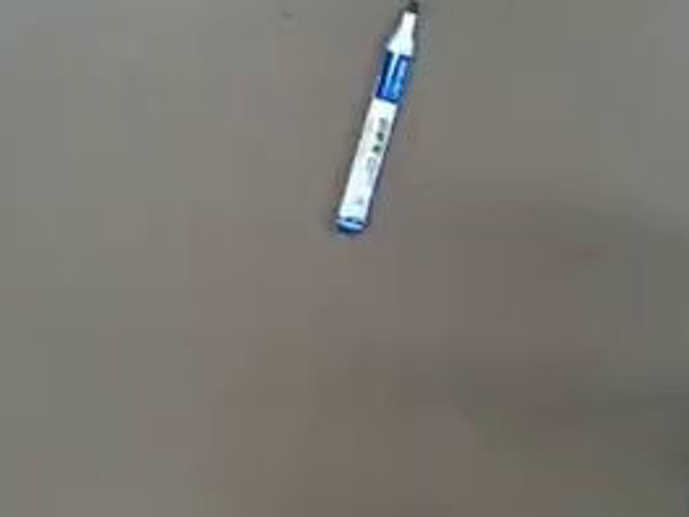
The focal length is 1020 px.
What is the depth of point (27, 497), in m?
0.64
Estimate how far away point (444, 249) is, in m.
0.61
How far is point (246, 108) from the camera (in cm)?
58.9
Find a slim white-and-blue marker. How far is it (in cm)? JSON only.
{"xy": [398, 50], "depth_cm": 57.6}
